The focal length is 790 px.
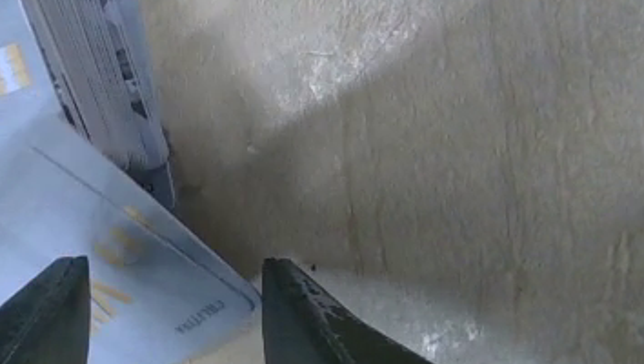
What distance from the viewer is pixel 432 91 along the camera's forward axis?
0.13 meters

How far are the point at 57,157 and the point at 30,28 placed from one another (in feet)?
0.08

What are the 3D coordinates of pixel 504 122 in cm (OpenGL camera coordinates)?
(2.8, 1.0, -13.2)

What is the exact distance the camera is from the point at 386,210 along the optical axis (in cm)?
14.6

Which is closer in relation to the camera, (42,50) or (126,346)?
(42,50)

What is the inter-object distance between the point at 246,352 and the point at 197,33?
0.229ft

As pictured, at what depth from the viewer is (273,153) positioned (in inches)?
5.96

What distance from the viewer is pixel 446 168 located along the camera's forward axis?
0.454 feet

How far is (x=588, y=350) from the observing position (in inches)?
5.51

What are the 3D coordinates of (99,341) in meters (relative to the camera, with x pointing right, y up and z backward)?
(-0.048, -0.034, -0.166)

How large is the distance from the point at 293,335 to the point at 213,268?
5.1cm

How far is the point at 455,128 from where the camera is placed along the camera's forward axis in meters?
0.14

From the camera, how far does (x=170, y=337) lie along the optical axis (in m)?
0.17

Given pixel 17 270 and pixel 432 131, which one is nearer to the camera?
pixel 432 131

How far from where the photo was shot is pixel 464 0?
127mm

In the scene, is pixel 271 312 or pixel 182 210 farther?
pixel 182 210

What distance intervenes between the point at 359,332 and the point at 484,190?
43mm

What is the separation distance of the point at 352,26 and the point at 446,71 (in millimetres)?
17

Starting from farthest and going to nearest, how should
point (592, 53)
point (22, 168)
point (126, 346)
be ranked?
point (126, 346)
point (22, 168)
point (592, 53)

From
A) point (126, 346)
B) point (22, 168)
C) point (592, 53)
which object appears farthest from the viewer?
point (126, 346)

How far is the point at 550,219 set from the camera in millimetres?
134

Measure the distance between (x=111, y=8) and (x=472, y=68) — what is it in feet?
0.23

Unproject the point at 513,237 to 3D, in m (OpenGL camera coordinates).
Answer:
(0.031, -0.009, -0.138)
